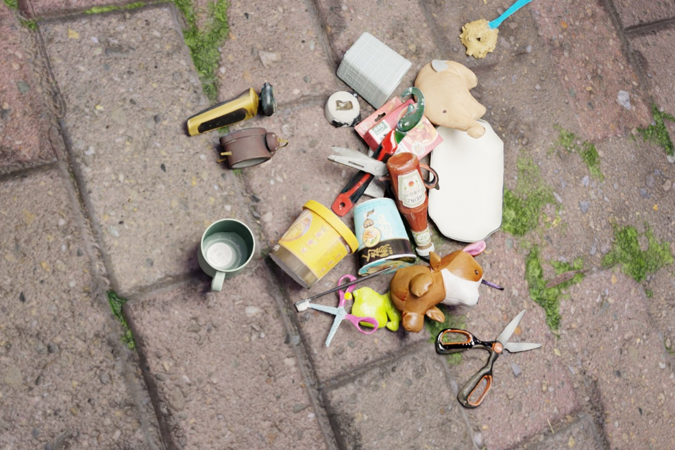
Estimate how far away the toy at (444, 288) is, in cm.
113.6
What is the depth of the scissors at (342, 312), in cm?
109.6
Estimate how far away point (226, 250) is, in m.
0.98
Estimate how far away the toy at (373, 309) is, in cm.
113.2
